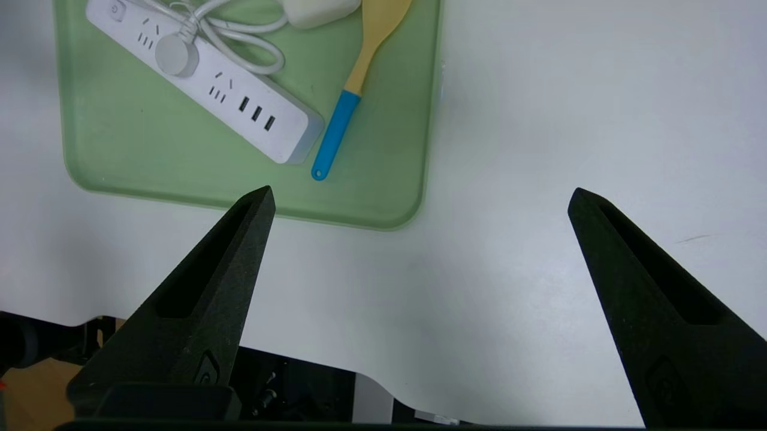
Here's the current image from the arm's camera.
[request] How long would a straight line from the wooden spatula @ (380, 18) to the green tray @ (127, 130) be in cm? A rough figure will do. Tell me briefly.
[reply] Best guess: 28cm.
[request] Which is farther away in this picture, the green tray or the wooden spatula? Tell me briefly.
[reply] I think the green tray.
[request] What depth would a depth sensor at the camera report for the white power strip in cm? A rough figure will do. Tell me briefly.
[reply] 32cm, roughly.
